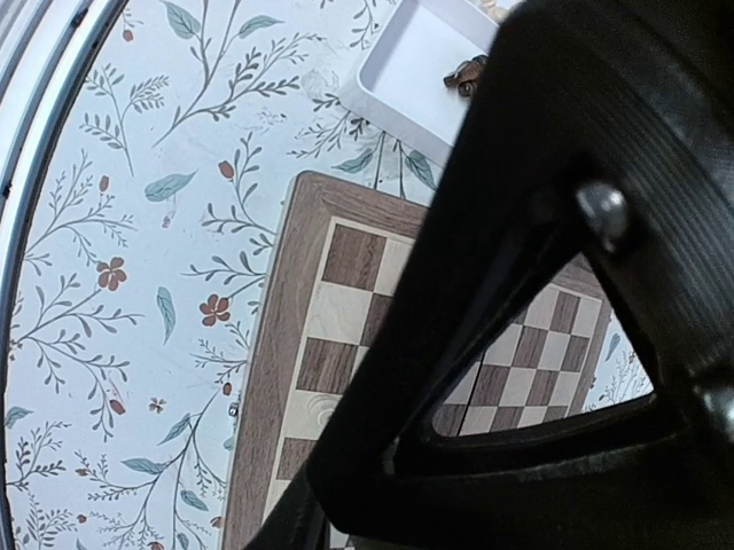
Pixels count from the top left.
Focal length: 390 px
Input: How far from the camera would you say the point at [312, 210] is, in cm? Just the number.
Output: 19.5
Input: The point at [170, 199]: less than 28 centimetres from camera? Write 1 for yes and 0 for no.
Output: 1
Input: What's the camera's distance to the point at [373, 261], in cm? Just the number.
Output: 21.0
